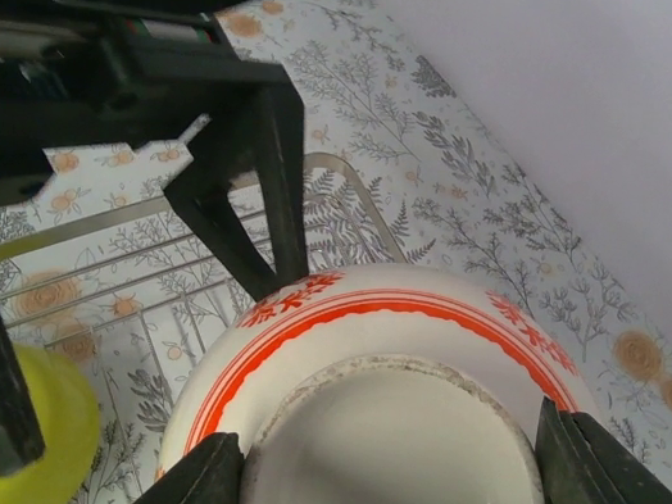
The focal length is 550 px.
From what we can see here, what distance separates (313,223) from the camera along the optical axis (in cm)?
43.8

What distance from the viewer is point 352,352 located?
0.339 ft

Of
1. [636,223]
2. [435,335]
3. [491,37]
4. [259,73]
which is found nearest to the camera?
[435,335]

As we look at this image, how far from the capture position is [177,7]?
0.157m

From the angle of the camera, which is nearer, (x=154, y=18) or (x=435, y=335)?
(x=435, y=335)

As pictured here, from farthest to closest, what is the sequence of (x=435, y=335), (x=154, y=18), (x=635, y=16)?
(x=635, y=16) > (x=154, y=18) > (x=435, y=335)

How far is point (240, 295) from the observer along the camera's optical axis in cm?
40.1

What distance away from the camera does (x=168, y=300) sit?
396 millimetres

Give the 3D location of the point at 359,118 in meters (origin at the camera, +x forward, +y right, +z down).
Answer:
(0.495, 0.022, -0.119)

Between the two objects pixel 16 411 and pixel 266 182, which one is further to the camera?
pixel 266 182

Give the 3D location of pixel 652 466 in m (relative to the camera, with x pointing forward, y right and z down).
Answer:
(0.367, 0.222, 0.150)

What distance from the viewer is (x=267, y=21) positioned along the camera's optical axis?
54.3cm

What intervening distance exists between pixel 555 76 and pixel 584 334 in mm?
198

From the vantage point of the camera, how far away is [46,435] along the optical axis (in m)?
0.284

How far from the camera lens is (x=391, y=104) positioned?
50.8 cm

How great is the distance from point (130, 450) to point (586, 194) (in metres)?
0.381

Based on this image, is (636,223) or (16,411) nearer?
(16,411)

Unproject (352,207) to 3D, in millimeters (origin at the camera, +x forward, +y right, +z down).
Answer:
(449, 14, -36)

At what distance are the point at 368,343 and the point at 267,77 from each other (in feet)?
0.365

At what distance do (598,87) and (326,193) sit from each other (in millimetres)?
217

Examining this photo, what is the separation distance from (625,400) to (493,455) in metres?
0.367

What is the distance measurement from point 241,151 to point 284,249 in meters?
0.037

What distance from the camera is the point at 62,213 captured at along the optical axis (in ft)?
1.386
